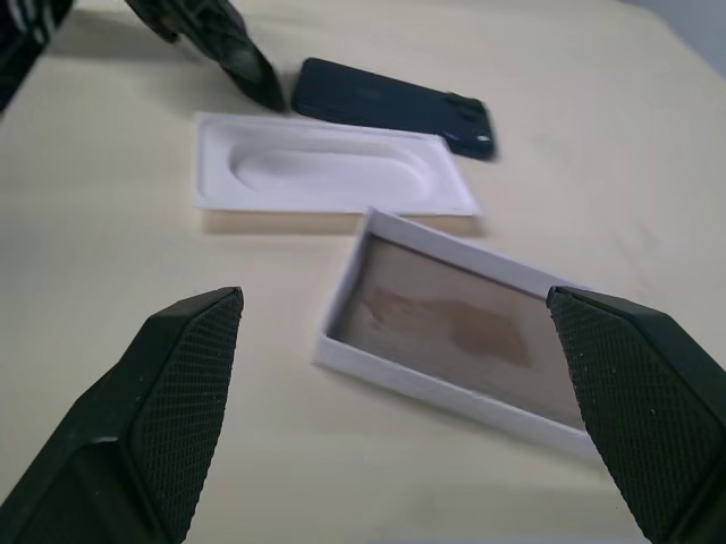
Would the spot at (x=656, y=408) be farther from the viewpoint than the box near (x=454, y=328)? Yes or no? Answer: no
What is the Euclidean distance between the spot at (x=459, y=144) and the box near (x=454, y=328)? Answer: Roughly 17.2 cm.
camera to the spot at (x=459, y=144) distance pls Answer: Approximately 34.8 cm.
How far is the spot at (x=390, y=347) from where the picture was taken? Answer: It's roughly 22.0 cm from the lens.
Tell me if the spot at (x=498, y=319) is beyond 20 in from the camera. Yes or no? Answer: no
